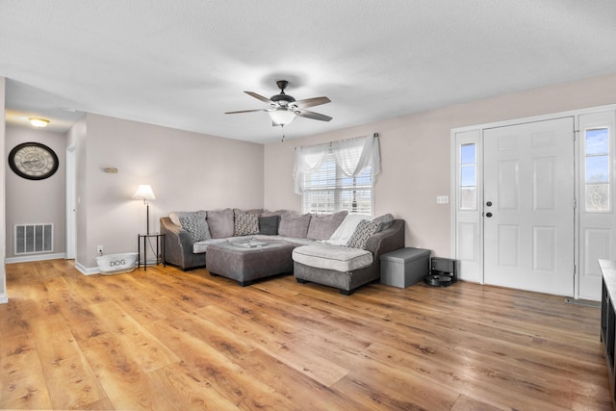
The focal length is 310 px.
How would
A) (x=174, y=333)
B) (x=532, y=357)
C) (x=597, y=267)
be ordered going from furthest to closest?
(x=597, y=267)
(x=174, y=333)
(x=532, y=357)

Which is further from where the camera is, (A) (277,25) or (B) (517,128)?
(B) (517,128)

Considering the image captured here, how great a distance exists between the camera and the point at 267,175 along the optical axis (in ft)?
22.5

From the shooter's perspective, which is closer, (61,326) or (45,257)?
(61,326)

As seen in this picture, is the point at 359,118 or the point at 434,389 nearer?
the point at 434,389

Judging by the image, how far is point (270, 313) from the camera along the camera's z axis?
2967 mm

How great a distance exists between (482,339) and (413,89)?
2.66 metres

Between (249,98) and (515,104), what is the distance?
3.23 meters

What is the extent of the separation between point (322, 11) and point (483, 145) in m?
2.87

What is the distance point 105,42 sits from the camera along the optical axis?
250cm

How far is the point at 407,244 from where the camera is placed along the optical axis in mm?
4605

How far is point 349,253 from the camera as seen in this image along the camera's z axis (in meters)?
3.61

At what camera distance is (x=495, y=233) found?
387cm

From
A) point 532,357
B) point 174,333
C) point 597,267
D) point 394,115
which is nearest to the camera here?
point 532,357

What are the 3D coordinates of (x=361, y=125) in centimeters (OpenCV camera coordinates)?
(90, -135, 519)

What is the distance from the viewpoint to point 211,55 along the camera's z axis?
272 cm

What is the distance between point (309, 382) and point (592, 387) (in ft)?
5.32

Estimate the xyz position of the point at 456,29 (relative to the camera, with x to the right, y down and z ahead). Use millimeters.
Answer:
(1120, -1327, 2314)

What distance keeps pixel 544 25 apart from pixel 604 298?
79.4 inches

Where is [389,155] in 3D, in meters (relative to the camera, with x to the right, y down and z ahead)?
(1.28, -0.79, 4.83)

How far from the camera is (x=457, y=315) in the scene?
2.90 meters

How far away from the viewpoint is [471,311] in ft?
9.82

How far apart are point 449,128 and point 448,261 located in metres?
1.80
